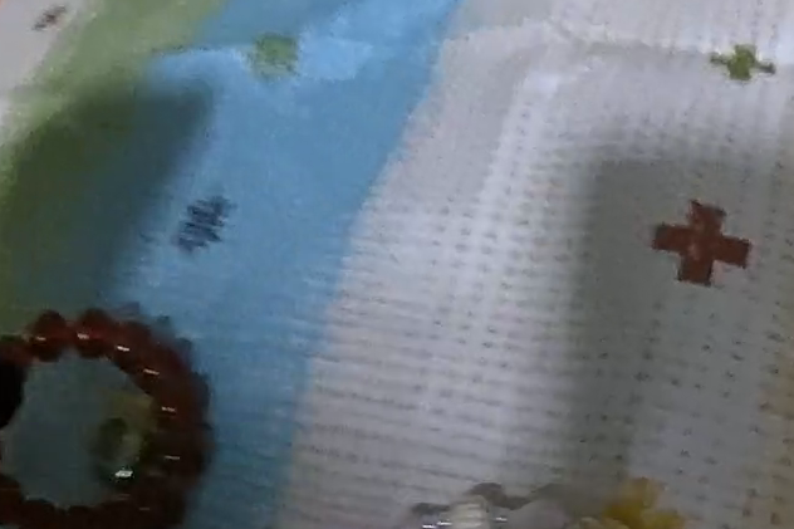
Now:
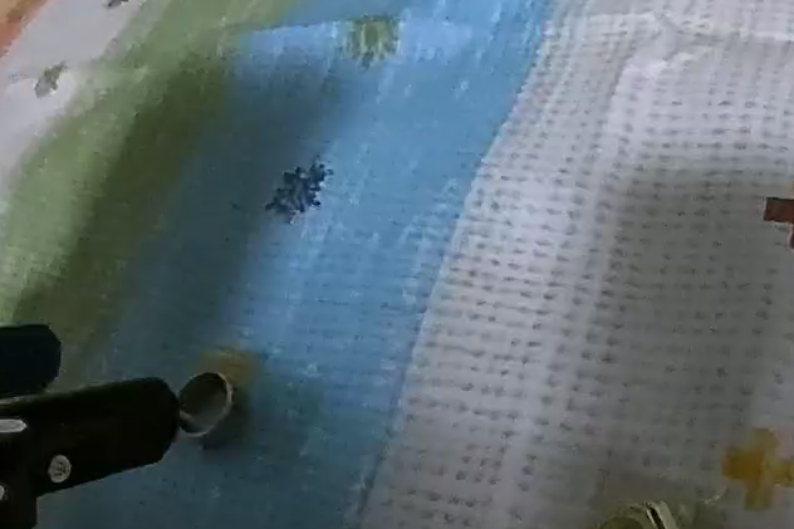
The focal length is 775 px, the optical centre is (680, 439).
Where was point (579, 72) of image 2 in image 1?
[474, 91]
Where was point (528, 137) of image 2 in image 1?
[419, 164]
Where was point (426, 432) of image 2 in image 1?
[315, 480]
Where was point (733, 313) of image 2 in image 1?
[617, 351]
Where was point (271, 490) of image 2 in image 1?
out of view
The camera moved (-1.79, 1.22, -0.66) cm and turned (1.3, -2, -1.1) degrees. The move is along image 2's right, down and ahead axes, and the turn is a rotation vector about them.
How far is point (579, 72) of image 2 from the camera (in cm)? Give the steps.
Match in image 1: (474, 91)
Lens distortion: too large to triangulate
Depth ≈ 19.0 cm
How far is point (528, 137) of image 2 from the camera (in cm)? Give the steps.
Match in image 1: (419, 164)
Lens distortion: too large to triangulate
Depth ≈ 18.4 cm
